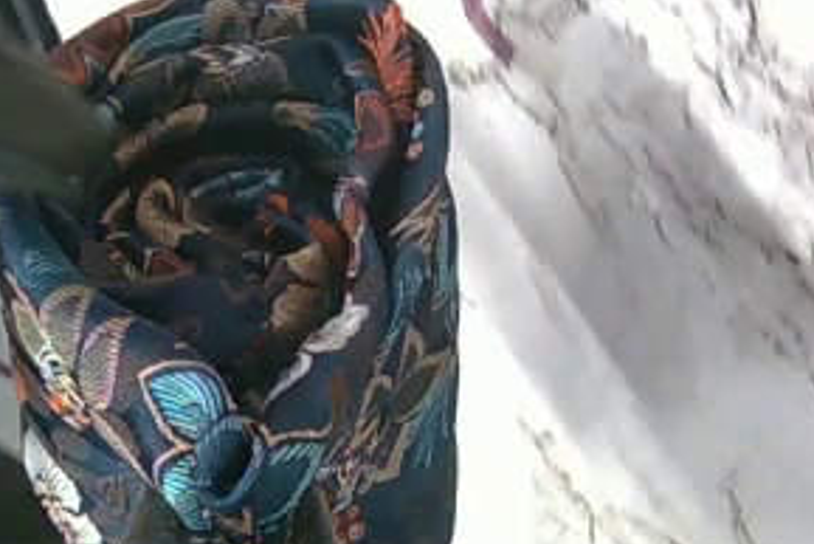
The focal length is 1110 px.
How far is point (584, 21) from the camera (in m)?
0.193
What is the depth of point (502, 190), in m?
0.223
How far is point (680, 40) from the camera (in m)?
0.175
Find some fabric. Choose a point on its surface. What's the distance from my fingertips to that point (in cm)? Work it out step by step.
Where the fingertips would meet: pixel (249, 507), depth ≈ 14.9 cm
Fabric: pixel (235, 319), depth ≈ 12.9 cm
Ahead = object depth - fingertip depth = 12.9 - 14.9 = -2.0 cm
Right of the fingertips ≈ -0.1 cm
Down from the fingertips ≈ -2.4 cm
Straight-line distance = √(ahead² + right² + down²) = √((-2.0)² + (-0.1)² + (-2.4)²) = 3.1 cm
